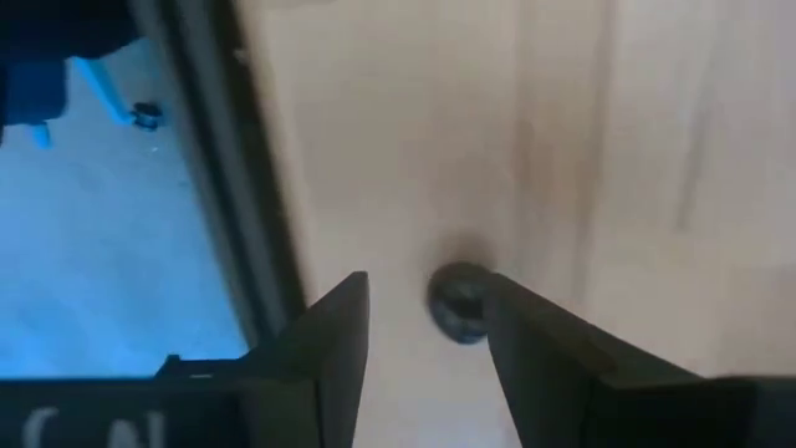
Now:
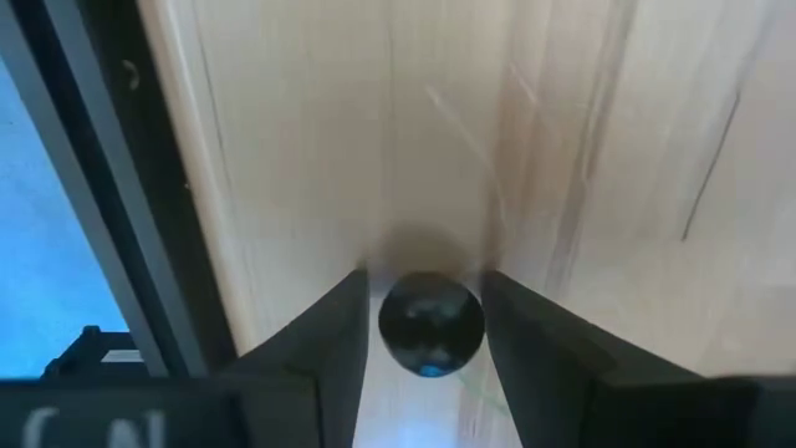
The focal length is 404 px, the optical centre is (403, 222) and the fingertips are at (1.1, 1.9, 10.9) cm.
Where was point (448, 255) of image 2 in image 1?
[486, 252]
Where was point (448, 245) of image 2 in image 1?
[485, 244]
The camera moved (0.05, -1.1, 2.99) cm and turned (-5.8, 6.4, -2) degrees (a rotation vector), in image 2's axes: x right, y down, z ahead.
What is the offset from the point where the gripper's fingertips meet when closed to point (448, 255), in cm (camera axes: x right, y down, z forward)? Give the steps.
In image 1: (486, 252)
Lens distortion: small
Without the rotation = (486, 252) rotated by (5.8, -6.4, 2) degrees = (439, 213)
Shift in y = 213 - 255 = -42 px
Pixels from centre = 213 - 222 = -9 px
Depth = (focal length * move down - pixels from centre * move ahead) / shift = (404 * (-1.1) - (-9) * 2.99) / (-42) = (-444.4 - (-26.91)) / (-42) = -417.49 / (-42) = 9.9 cm
Right of the camera = (x - centre x) * depth / focal length = (448 - 403) * 9.9 / 404 = 1.1 cm
Down from the camera = (y - centre y) * depth / focal length = (255 - 222) * 9.9 / 404 = 0.8 cm
From the fingertips = (right, down, depth) - fingertips = (1.1, 0.8, 9.9) - (1.1, 1.9, 10.9) = (0.0, -1.1, -1.0) cm
Between the fingers? maybe
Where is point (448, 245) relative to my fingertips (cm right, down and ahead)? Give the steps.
In image 1: (485, 244)
Lens distortion: small
Without the rotation = (485, 244) rotated by (5.8, -6.4, 2) degrees = (439, 205)
Shift in y = 205 - 245 = -40 px
Pixels from centre = 205 - 222 = -17 px
Depth = (focal length * move down - pixels from centre * move ahead) / shift = (404 * (-1.1) - (-17) * 2.99) / (-40) = (-444.4 - (-50.83)) / (-40) = -393.57 / (-40) = 9.8 cm
Right of the camera = (x - centre x) * depth / focal length = (448 - 403) * 9.8 / 404 = 1.1 cm
Down from the camera = (y - centre y) * depth / focal length = (245 - 222) * 9.8 / 404 = 0.6 cm
From the fingertips = (right, down, depth) - fingertips = (1.1, 0.6, 9.8) - (1.1, 1.9, 10.9) = (0.0, -1.3, -1.1) cm
Between the fingers? maybe
